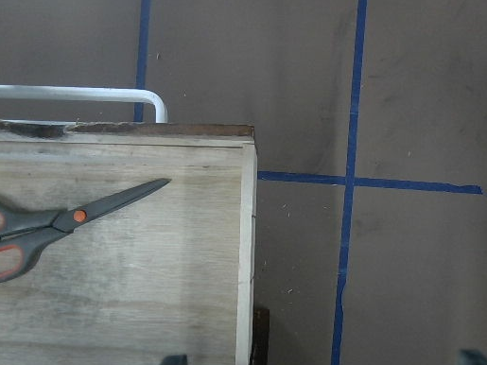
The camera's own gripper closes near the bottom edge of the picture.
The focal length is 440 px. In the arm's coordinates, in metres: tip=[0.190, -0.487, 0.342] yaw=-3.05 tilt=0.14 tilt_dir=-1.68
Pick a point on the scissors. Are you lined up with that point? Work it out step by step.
Scissors: at (29, 232)
Where the gripper would land: (292, 265)
Error right in the picture: about -0.225 m
Error up in the picture: about 0.046 m
Picture right, in the arm's axes = (cos(yaw), sin(yaw)) = (cos(-3.05), sin(-3.05)) = (-0.996, -0.091)
Picture up, in the arm's axes = (-sin(yaw), cos(yaw)) = (0.091, -0.996)
Move = error right * picture right + error up * picture up = -0.225 * (-0.996, -0.091) + 0.046 * (0.091, -0.996) = (0.228, -0.025) m
Target = tip + move = (0.190, -0.487) + (0.228, -0.025) = (0.418, -0.512) m
Distance to move = sqrt(0.228^2 + (-0.025)^2) = 0.229 m
Lined up (within 0.02 m)? 0.229 >= 0.02, so no
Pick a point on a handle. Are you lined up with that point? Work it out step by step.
Handle: at (8, 259)
Where the gripper would land: (292, 265)
Error right in the picture: about -0.248 m
Error up in the picture: about 0.023 m
Picture right, in the arm's axes = (cos(yaw), sin(yaw)) = (cos(-3.05), sin(-3.05)) = (-0.996, -0.091)
Picture up, in the arm's axes = (-sin(yaw), cos(yaw)) = (0.091, -0.996)
Move = error right * picture right + error up * picture up = -0.248 * (-0.996, -0.091) + 0.023 * (0.091, -0.996) = (0.249, 0.000) m
Target = tip + move = (0.190, -0.487) + (0.249, 0.000) = (0.439, -0.487) m
Distance to move = sqrt(0.249^2 + 0.000^2) = 0.249 m
Lined up (within 0.02 m)? 0.249 >= 0.02, so no
